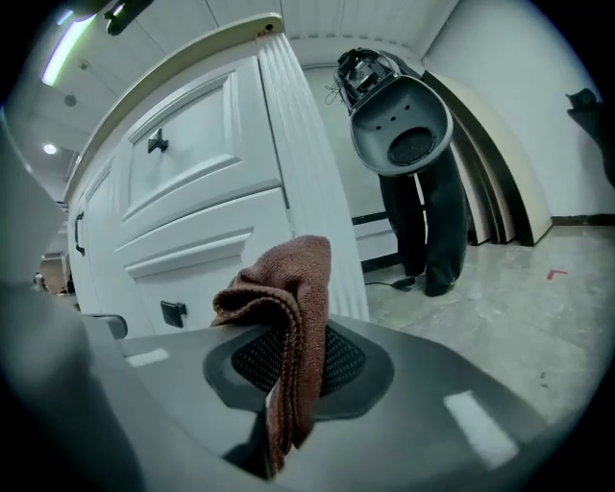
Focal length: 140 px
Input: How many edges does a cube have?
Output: Twelve edges
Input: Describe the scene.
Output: A fisheye view shows a brown cloth held at the gripper in front of a white cabinet with panelled fronts and dark handles. To the right, a dark, bowl-shaped piece of equipment stands on dark supports near some curved panels leaning by the wall. The floor is pale and shiny, and there are lights on the ceiling.
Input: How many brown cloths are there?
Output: There is one brown cloth.
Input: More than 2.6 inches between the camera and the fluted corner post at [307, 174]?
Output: Yep.
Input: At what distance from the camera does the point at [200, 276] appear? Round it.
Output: 5 inches, roughly.
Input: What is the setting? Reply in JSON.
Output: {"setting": "indoor room", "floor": "light grey, smooth and shiny"}
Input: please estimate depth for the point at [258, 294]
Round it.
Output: About 3 inches from the camera.
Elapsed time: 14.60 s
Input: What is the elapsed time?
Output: The elapsed time is 14.60 s.
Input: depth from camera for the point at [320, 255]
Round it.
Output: The depth is 4 inches.
